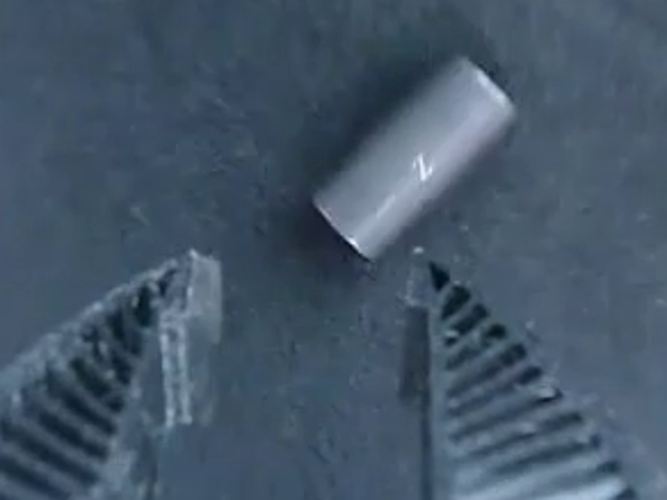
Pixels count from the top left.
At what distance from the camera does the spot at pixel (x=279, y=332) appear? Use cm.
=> The depth is 19.8 centimeters.
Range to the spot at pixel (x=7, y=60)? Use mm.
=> Close to 198 millimeters.
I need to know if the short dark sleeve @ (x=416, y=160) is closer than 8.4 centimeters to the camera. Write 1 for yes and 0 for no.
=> 0
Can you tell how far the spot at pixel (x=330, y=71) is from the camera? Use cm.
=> About 19.3 centimeters.
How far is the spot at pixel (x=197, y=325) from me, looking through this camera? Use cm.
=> About 13.0 centimeters.
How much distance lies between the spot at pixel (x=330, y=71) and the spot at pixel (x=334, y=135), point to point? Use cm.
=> Somewhere around 1.2 centimeters.
